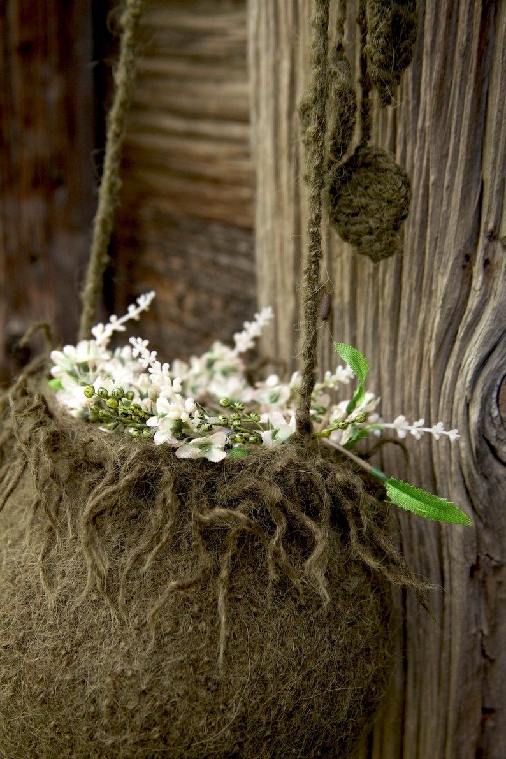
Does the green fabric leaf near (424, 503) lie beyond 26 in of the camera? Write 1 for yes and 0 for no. 0
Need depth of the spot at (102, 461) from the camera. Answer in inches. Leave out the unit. 14
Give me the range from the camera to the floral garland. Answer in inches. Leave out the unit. 15
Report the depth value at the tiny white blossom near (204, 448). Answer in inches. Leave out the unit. 14
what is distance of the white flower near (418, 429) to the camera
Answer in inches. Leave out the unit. 15
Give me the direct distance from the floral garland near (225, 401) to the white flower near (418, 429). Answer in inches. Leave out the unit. 3
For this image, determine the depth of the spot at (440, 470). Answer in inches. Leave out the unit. 16
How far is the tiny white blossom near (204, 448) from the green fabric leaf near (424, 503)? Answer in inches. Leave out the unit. 3
